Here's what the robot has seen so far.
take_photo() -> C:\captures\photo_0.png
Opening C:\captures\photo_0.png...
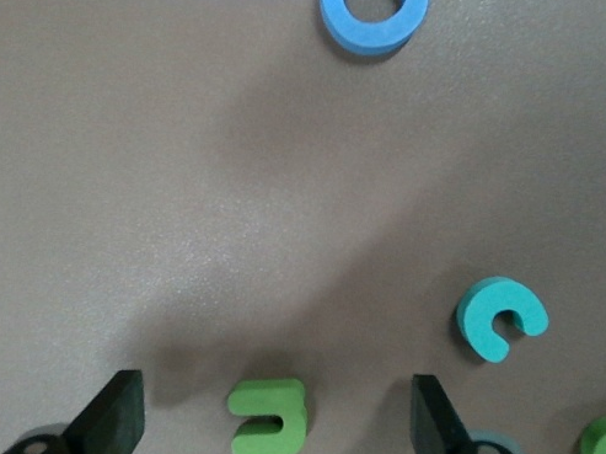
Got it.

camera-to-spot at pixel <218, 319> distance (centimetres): 15.5
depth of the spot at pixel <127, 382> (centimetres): 14.6
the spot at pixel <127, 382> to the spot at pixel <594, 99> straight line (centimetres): 16.8
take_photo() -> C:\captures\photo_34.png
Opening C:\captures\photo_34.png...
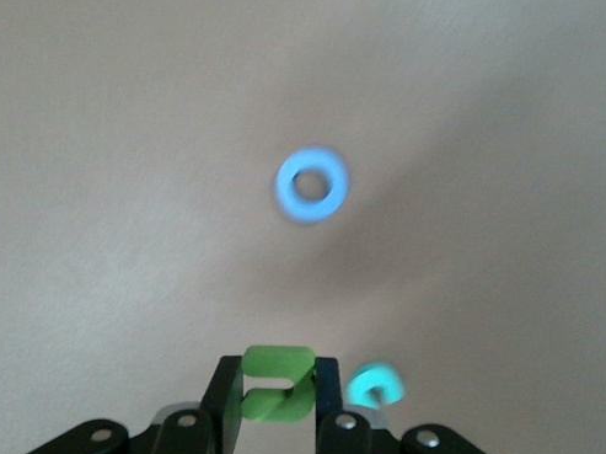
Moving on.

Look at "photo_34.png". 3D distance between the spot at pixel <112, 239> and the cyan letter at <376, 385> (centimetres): 13.8
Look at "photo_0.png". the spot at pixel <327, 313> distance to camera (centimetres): 15.3
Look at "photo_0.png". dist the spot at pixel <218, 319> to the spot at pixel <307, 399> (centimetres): 3.9
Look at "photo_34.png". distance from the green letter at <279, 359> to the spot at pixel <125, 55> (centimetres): 14.7
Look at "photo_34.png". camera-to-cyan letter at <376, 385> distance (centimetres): 22.0
